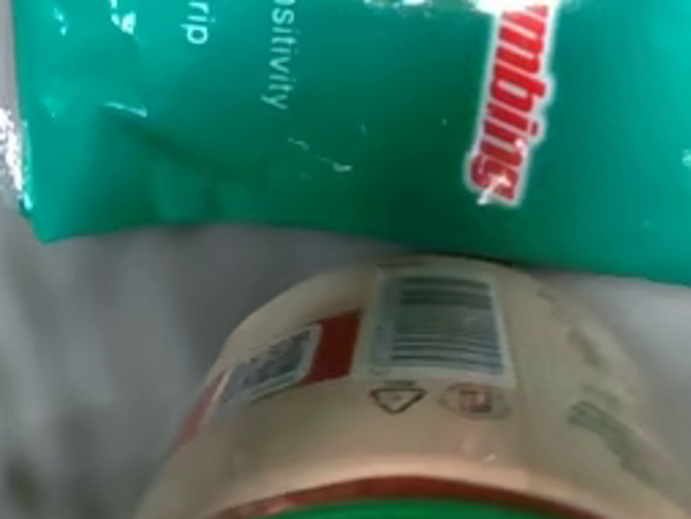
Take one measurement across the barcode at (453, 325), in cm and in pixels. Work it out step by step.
Real span ≈ 1.3 cm
Edges: (380, 324), (502, 327)
Span in the image = √((502 - 380)² + (327 - 324)²) = 122 px
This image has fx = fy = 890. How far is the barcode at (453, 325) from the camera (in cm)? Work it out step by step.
Depth = focal length × real span / span in the image = 890 × 1.3 / 122 = 9.5 cm
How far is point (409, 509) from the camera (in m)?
0.064
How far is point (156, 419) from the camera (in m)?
0.133
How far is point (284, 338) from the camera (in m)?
0.098
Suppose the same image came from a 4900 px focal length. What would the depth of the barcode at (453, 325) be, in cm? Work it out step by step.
Depth = focal length × real span / span in the image = 4900 × 1.3 / 122 = 52.2 cm
